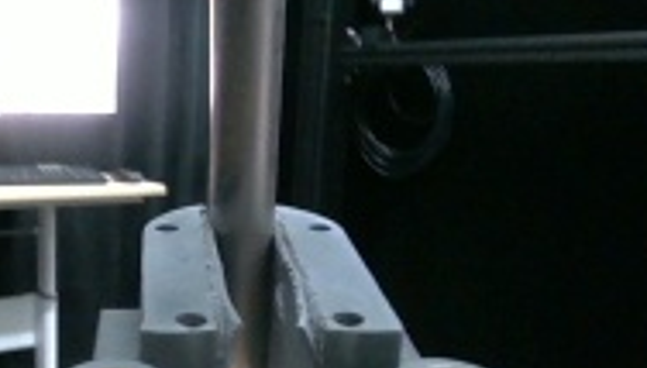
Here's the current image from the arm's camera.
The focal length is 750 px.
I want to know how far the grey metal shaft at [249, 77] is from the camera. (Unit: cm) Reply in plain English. Estimated at 9 centimeters.
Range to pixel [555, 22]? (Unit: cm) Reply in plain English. About 143 centimeters from the camera.
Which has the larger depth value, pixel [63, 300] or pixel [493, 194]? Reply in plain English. I think pixel [63, 300].
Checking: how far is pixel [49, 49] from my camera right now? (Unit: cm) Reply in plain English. 187 centimeters or so.
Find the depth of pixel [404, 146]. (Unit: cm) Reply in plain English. Roughly 161 centimeters.
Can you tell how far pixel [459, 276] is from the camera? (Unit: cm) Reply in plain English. The camera is 151 centimeters from pixel [459, 276].
